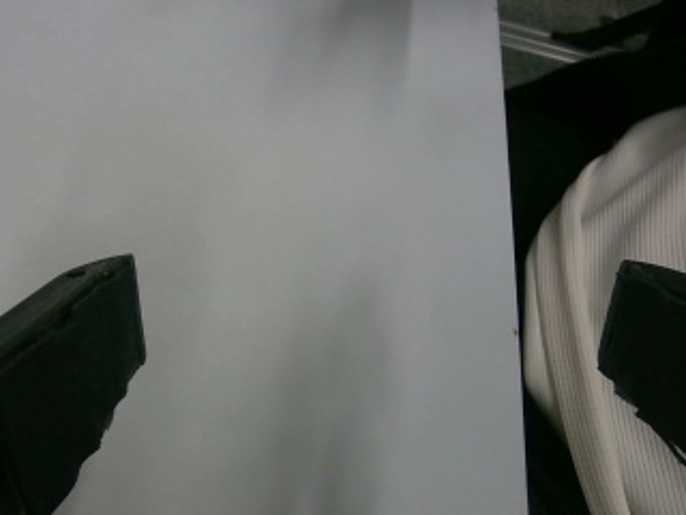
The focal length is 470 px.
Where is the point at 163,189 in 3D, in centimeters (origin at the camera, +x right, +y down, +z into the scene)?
(-7.6, -2.9, 19.6)

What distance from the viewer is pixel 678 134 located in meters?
0.274

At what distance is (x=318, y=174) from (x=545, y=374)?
0.485 feet

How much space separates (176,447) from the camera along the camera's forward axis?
0.515 ft

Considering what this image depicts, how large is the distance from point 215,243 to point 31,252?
6.9 centimetres

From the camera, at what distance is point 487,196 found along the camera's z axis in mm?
224

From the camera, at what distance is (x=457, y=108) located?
0.803 ft

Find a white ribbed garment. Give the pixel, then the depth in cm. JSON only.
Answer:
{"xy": [601, 267], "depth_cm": 24.4}

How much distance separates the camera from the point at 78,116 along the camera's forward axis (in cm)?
20.2

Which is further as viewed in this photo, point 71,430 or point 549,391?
point 549,391

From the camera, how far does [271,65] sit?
23.6cm

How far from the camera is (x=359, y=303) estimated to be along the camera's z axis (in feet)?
0.629

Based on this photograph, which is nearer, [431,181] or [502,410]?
[502,410]

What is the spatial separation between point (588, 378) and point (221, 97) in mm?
218

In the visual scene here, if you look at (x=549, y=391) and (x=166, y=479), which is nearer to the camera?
(x=166, y=479)

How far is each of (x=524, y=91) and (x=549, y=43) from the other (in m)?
1.006

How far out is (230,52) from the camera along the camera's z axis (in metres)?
0.234

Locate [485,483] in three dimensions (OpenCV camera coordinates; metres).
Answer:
(0.052, 0.083, 0.172)
